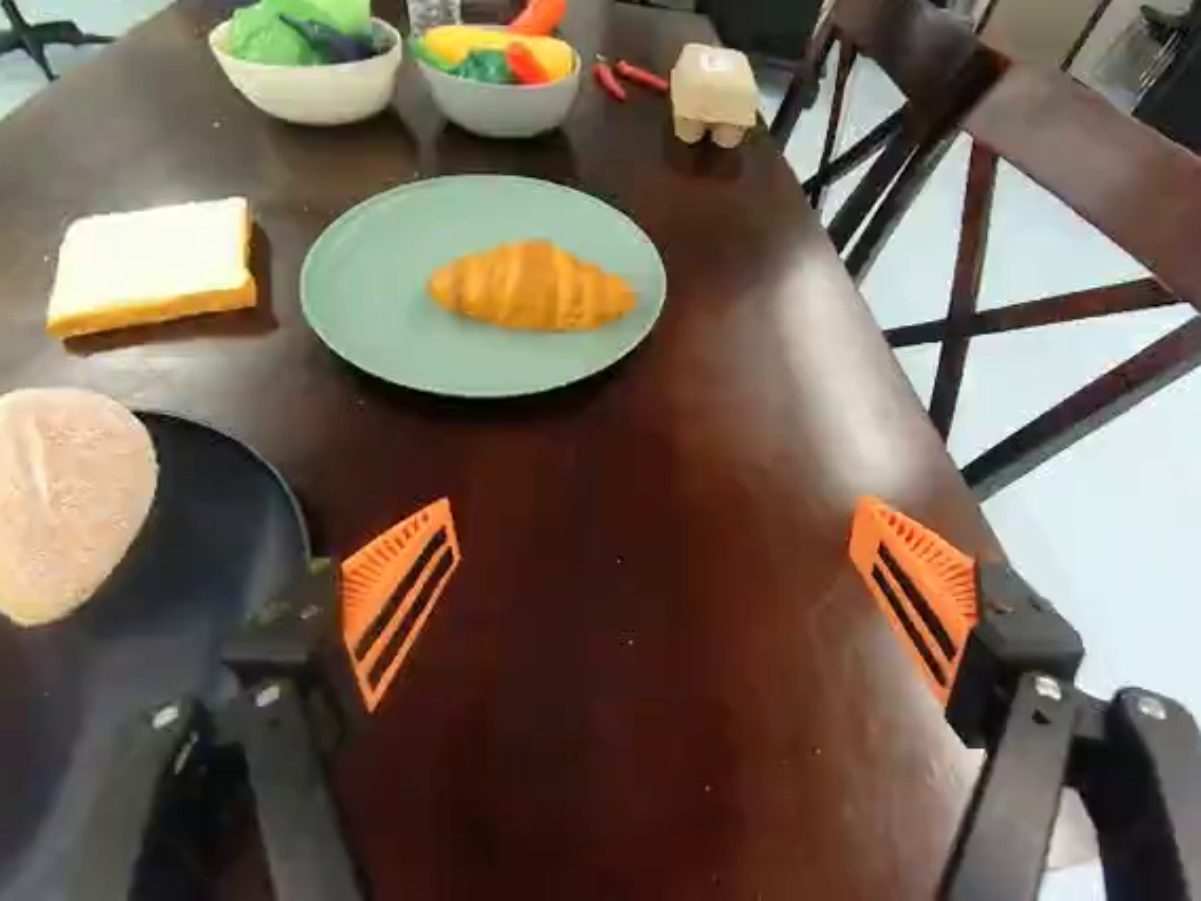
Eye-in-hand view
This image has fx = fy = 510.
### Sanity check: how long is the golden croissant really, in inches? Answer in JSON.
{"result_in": 5}

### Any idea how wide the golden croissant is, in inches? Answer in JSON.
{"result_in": 2}

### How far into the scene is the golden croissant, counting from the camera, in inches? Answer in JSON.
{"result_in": 13}

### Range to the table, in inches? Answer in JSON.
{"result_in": 9}

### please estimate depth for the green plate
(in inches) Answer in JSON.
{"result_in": 13}

